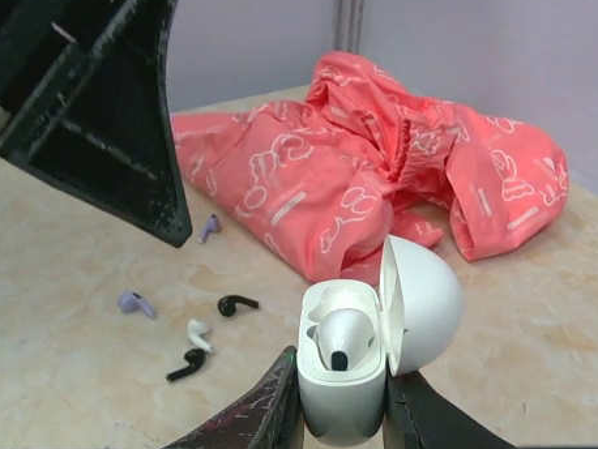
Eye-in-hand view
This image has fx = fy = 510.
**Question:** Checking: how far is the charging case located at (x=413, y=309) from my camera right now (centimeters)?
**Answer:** 10.7 centimeters.

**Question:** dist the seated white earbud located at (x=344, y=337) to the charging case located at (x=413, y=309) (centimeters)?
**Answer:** 1.7 centimeters.

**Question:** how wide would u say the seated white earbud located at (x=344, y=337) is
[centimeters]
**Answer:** 1.4 centimeters.

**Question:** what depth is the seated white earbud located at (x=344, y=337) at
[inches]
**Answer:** 4.4 inches.

